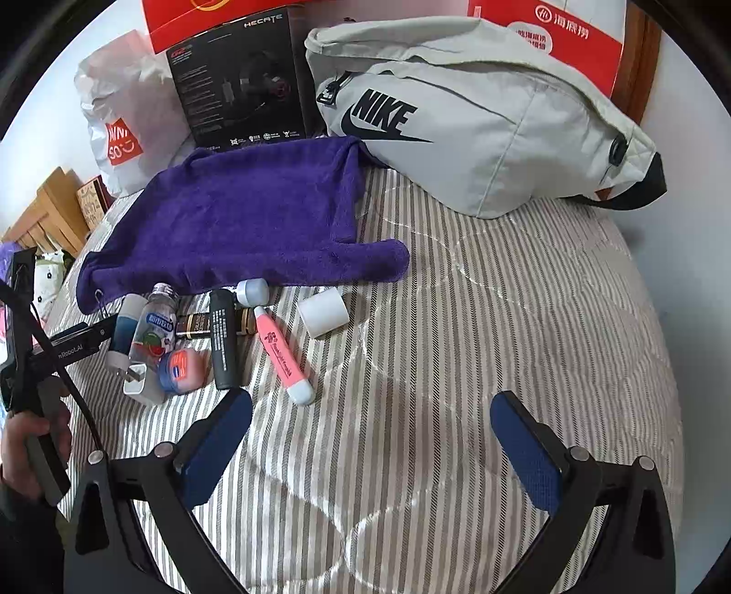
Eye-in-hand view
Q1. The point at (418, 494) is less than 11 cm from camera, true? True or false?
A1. false

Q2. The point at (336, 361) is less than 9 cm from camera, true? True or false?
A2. false

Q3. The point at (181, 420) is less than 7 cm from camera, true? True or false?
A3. false

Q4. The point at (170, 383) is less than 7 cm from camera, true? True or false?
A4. false

